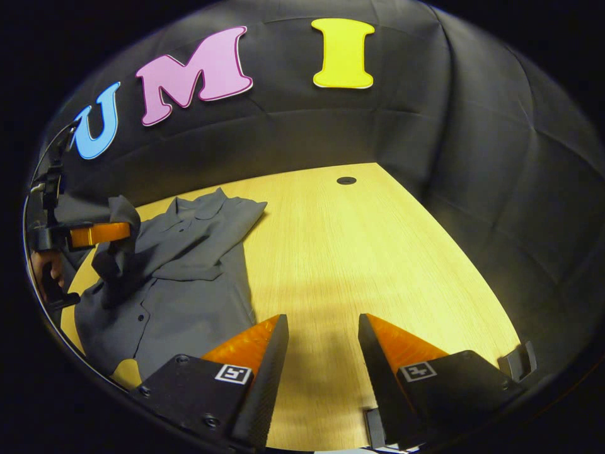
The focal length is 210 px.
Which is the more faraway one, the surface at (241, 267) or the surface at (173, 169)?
The surface at (173, 169).
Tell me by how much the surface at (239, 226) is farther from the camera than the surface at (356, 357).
210 mm.
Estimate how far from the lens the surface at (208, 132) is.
505 mm.
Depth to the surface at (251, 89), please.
418 mm.
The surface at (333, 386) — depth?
151 mm.
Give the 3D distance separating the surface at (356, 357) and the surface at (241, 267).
224 mm.
